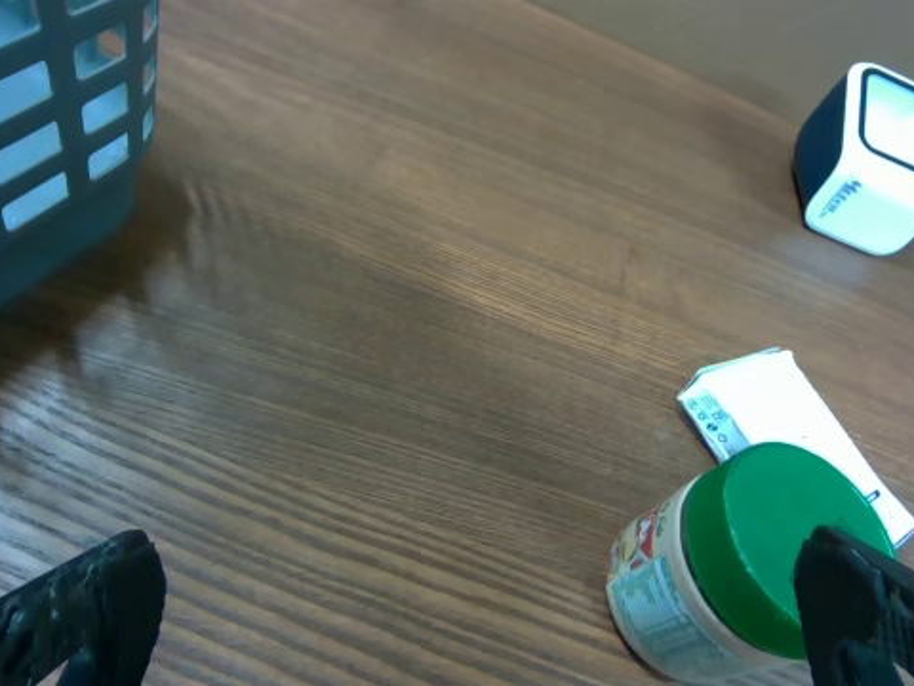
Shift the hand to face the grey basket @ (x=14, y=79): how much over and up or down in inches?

Left by 5.3 in, then up by 2.5 in

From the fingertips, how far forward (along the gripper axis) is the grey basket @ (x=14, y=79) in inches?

4.7 in

